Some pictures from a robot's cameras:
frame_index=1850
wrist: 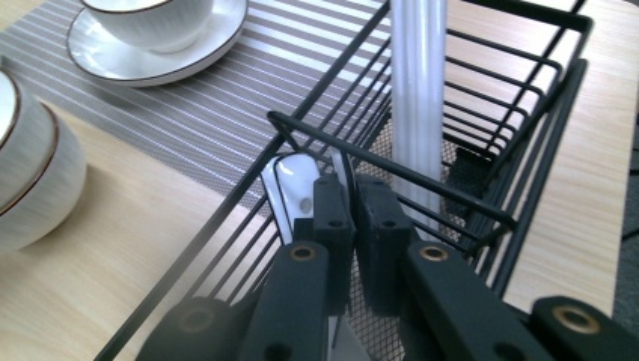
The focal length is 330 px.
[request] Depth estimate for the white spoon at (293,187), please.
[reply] 10.5 cm
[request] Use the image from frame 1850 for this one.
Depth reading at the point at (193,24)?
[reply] 29.6 cm
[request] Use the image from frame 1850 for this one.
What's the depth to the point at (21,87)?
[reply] 19.9 cm
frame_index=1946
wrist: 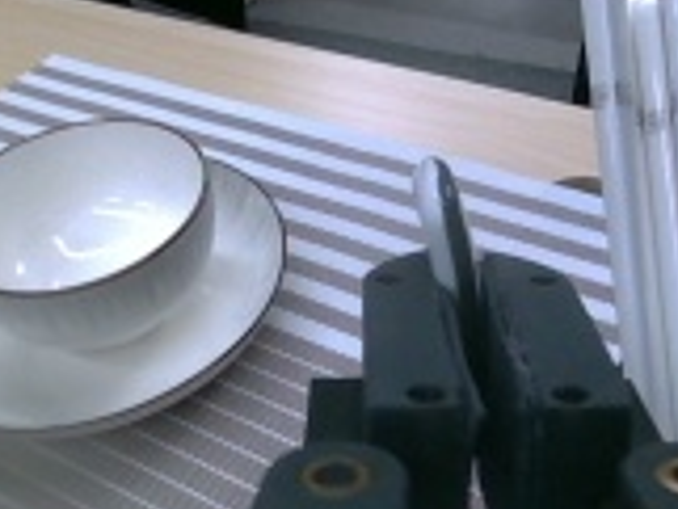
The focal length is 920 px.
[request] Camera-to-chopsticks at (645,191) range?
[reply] 20.8 cm
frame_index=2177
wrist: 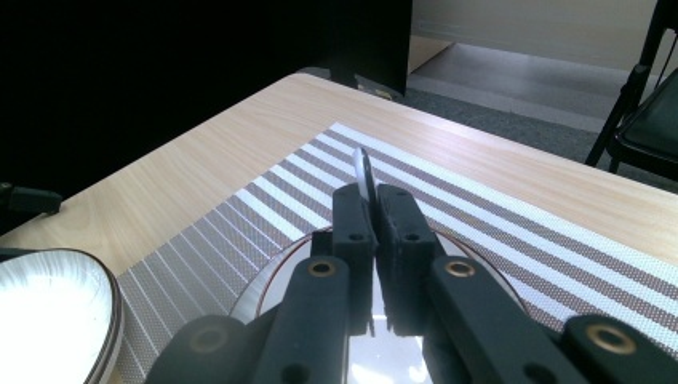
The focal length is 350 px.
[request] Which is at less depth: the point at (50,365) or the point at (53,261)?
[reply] the point at (50,365)
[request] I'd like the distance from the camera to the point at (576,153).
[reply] 123.4 cm
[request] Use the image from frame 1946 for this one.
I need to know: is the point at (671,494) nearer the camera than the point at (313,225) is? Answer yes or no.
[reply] yes
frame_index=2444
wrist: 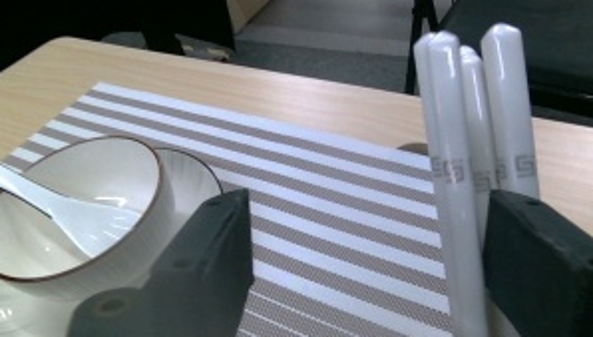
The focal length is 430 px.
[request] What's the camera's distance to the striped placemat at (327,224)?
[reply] 32.1 cm
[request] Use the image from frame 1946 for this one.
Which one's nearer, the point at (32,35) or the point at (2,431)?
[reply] the point at (2,431)
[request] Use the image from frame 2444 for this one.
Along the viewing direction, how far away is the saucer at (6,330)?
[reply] 28.7 cm
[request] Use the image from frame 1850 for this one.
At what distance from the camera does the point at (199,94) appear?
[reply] 31.2 cm
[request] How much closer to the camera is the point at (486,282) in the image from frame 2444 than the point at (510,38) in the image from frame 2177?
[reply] 123.7 cm
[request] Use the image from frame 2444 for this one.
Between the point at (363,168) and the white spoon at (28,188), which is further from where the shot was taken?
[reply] the point at (363,168)
